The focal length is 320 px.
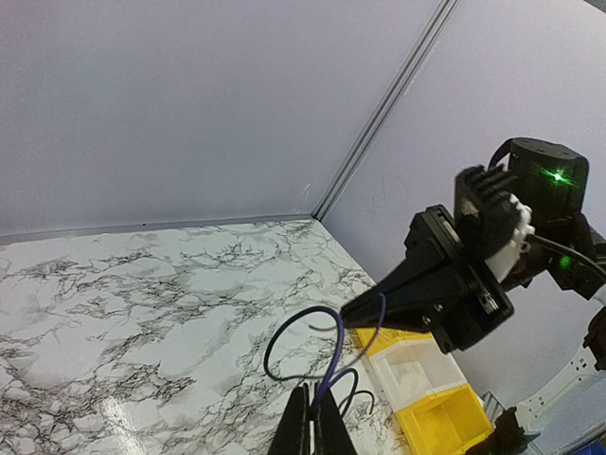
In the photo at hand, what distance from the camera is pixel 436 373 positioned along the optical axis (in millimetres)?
609

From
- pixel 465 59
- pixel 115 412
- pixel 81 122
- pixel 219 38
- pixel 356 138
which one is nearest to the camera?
pixel 115 412

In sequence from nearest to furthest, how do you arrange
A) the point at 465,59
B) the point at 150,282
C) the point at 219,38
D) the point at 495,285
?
the point at 495,285, the point at 219,38, the point at 150,282, the point at 465,59

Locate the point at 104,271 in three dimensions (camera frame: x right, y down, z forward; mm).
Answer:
(-343, 63, 461)

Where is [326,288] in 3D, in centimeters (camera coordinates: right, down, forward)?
(3.9, 12.3, 71.8)

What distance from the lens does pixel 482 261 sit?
0.627ft

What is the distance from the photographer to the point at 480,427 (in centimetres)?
48.6

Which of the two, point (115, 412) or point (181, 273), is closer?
point (115, 412)

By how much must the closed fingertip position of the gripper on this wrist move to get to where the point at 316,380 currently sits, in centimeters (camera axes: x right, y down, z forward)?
(1.2, 19.5, 41.2)

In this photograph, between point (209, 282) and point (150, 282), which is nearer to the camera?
point (150, 282)

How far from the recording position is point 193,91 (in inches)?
19.12

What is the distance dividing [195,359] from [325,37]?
630mm

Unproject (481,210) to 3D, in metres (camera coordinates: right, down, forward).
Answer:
(0.085, -0.011, 0.142)

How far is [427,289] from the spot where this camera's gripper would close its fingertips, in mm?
124

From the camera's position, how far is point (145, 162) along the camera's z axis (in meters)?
0.52

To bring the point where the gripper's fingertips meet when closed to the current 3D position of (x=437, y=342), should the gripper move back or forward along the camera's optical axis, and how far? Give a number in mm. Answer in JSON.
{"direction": "forward", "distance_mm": 130}

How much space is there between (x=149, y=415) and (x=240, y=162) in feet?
1.69

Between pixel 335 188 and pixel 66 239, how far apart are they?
72.6cm

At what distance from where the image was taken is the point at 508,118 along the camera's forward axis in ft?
2.03

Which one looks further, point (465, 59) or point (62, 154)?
point (465, 59)

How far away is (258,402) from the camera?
42.4 centimetres

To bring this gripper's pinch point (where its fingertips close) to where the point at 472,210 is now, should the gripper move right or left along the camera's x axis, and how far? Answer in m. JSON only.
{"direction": "right", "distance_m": 0.086}

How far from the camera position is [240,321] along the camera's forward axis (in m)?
0.53

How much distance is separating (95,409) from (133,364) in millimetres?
88

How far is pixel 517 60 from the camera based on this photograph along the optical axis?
0.58 metres

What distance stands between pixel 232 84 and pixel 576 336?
912 millimetres

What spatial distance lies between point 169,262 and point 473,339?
518 mm
